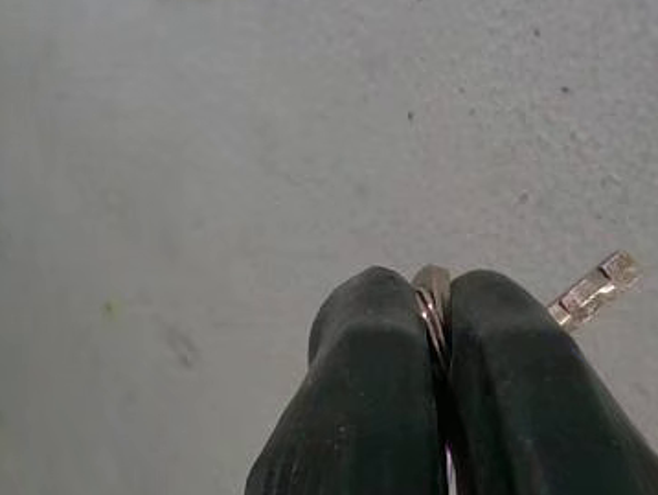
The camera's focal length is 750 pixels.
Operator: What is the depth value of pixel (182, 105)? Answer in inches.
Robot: 12.1
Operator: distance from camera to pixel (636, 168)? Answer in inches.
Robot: 6.7
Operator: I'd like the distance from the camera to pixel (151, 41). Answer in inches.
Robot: 12.5
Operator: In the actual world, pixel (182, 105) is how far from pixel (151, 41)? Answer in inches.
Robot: 1.4
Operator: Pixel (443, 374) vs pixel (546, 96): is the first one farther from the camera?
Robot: No
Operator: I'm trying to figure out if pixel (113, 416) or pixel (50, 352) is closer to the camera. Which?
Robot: pixel (113, 416)
